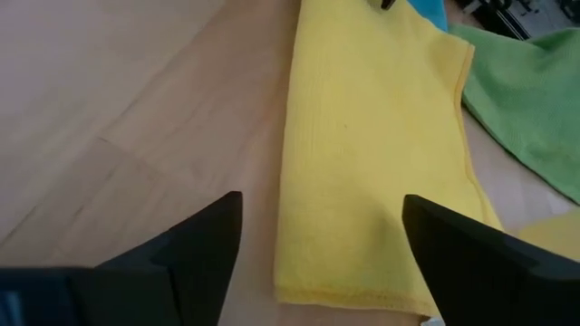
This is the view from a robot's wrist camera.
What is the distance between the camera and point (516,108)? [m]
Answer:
I'd say 0.24 metres.
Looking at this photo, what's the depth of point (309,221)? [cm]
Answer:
It's 10 centimetres away.
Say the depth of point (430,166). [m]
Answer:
It's about 0.15 metres away.
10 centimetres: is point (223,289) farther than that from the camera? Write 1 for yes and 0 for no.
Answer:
0
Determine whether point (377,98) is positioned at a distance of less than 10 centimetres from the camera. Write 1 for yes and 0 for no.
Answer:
0
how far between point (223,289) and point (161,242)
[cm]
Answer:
Estimated: 3 centimetres.
